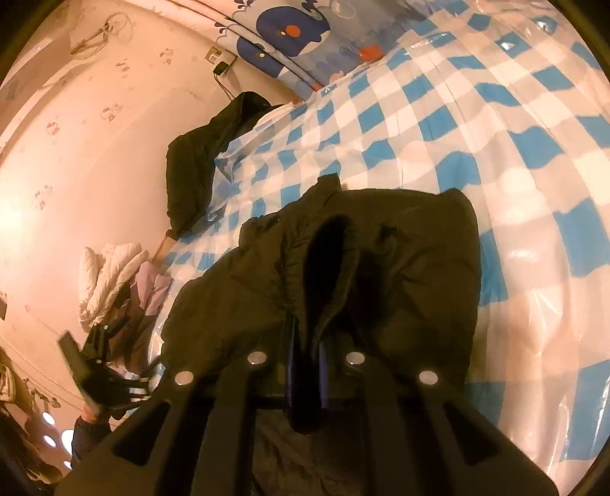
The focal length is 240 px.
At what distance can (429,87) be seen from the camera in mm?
282

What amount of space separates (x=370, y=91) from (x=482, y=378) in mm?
525

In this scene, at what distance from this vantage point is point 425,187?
242 millimetres

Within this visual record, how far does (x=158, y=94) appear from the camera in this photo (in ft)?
2.703

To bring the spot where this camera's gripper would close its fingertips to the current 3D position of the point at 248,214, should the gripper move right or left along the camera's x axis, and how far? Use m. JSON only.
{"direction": "left", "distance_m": 0.153}

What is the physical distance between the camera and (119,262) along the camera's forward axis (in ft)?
1.803

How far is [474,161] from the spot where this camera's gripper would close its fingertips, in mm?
236

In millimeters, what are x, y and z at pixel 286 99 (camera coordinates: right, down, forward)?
(-85, -664, 840)

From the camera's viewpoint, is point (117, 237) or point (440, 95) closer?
point (440, 95)

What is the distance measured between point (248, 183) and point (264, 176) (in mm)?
68

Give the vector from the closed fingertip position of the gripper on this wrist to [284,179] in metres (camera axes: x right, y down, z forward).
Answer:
(-0.053, -0.215, 0.405)

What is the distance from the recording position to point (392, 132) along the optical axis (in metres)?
0.337

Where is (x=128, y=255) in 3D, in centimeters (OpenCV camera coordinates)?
(-55.4, -0.2, 58.0)

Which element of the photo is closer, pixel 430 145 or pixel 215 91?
pixel 430 145

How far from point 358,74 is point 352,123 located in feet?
0.624

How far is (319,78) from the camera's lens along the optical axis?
2.190 feet

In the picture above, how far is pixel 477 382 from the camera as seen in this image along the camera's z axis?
0.358ft

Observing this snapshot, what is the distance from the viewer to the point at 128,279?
564 mm

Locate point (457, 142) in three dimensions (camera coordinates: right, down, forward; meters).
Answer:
(0.185, -0.139, 0.221)

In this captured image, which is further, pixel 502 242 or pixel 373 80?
pixel 373 80

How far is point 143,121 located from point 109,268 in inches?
30.20

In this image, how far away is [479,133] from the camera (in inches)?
7.62

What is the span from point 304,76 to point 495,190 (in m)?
0.793

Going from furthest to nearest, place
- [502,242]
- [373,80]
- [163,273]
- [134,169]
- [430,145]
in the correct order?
[134,169] → [163,273] → [373,80] → [430,145] → [502,242]

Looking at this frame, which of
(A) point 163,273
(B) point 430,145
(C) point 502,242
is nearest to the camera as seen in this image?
(C) point 502,242

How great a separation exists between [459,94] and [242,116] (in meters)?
0.731

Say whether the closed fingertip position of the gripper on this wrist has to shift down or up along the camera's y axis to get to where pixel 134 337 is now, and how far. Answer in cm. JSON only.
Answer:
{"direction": "down", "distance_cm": 20.1}
